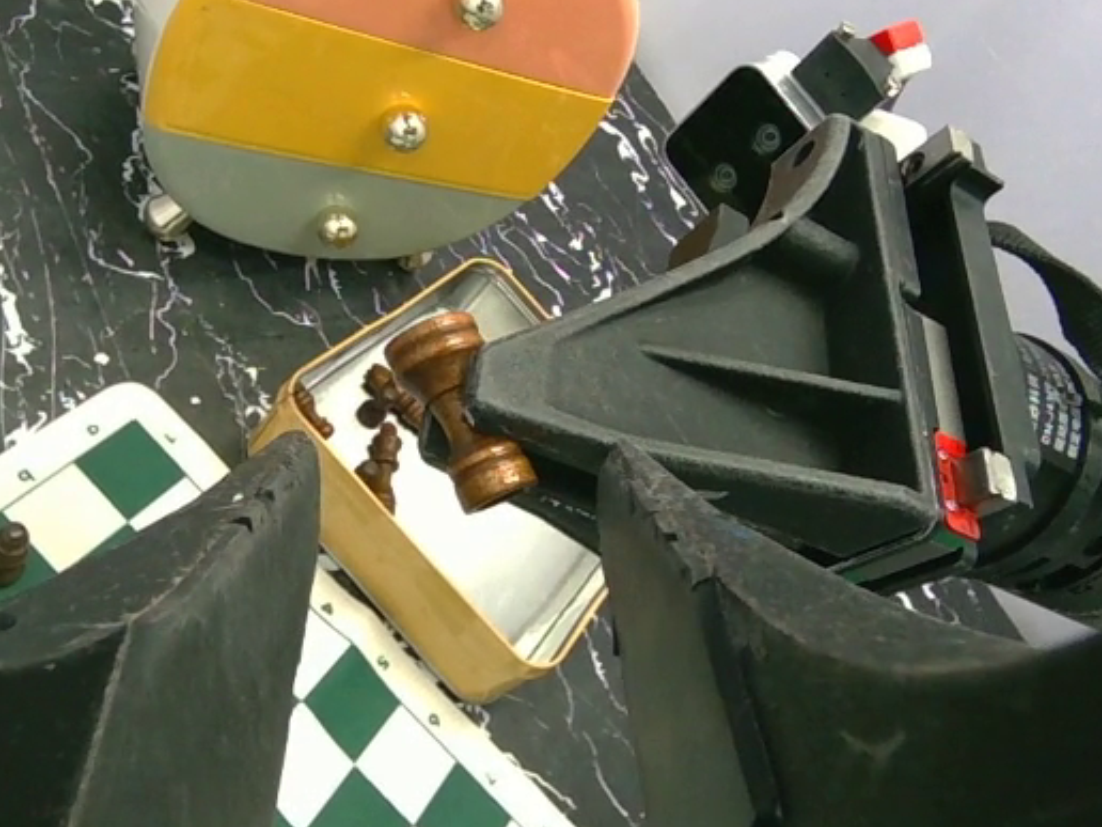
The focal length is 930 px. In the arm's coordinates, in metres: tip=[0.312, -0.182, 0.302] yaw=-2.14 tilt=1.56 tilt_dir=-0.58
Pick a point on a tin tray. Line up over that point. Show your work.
Tin tray: pixel (404, 578)
Spot straight below the gripper: (455, 456)
Offset right in the picture ≈ 0.115 m, ignoring height (the point only appears left of the landing spot because of the viewpoint)
Offset up in the picture ≈ 0.106 m, ignoring height (the point only appears below the landing spot because of the viewpoint)
Picture right, in the arm's axes = (cos(yaw), sin(yaw)) = (cos(-2.14), sin(-2.14)) = (-0.539, -0.842)
Picture up, in the arm's axes = (-sin(yaw), cos(yaw)) = (0.842, -0.539)
Move = offset right × picture right + offset up × picture up = 0.115 × (-0.539, -0.842) + 0.106 × (0.842, -0.539) = (0.027, -0.154) m
New position = tip + move = (0.312, -0.182) + (0.027, -0.154) = (0.339, -0.336) m
Distance to move = √(0.027² + (-0.154)²) = 0.156 m
Lined up before the move (within 0.02 m)? 0.156 ≥ 0.02, so no
